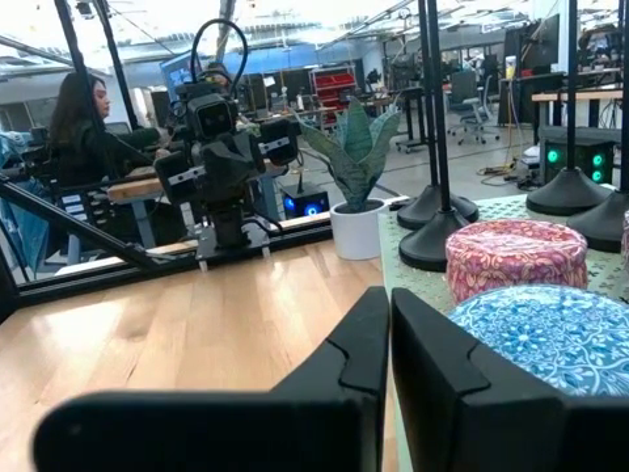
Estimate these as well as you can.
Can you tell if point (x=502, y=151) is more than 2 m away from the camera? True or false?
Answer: True
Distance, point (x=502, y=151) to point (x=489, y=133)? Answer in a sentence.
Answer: The distance from point (x=502, y=151) to point (x=489, y=133) is 0.59 m.
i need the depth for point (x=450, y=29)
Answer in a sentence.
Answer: Point (x=450, y=29) is at a depth of 4.89 m.
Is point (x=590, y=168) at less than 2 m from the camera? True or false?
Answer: False
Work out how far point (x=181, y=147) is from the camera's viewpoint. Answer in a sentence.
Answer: Point (x=181, y=147) sits 0.60 m from the camera.
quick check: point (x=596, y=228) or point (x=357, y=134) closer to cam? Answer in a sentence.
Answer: Out of point (x=596, y=228) and point (x=357, y=134), closest to the camera is point (x=596, y=228).
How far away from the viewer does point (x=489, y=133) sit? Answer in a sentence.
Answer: The camera sees point (x=489, y=133) at a depth of 5.21 m.
